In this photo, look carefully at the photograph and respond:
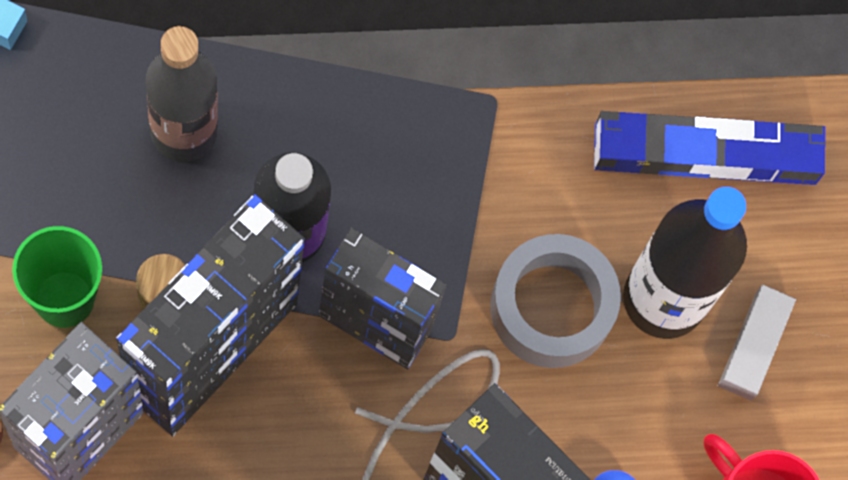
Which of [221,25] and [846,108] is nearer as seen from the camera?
[846,108]

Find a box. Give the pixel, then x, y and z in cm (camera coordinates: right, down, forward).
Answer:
[213, 313], at (-16.6, 5.8, 208.0)

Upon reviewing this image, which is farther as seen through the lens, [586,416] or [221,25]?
[221,25]

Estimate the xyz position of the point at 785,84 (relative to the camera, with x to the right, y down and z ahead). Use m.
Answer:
(0.330, -0.142, 2.408)

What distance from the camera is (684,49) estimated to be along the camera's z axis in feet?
10.550

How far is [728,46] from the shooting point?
126.80 inches

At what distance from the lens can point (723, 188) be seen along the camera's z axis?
81.13 inches

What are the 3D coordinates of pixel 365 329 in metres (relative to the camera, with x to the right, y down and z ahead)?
(-0.050, 0.077, 2.264)

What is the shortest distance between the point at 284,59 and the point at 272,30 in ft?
2.613

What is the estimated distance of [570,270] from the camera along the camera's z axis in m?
2.345

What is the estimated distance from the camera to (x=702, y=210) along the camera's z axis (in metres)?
2.086

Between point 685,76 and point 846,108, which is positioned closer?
point 846,108

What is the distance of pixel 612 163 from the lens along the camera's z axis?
2.350 metres

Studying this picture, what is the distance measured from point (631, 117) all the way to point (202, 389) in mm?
456

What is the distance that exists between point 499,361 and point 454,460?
218 mm

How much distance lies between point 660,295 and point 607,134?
18.9cm

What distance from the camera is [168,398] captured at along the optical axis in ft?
6.956

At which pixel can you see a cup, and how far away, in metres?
(58, 275), 2.309 metres

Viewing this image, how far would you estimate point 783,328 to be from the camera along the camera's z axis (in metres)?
2.317
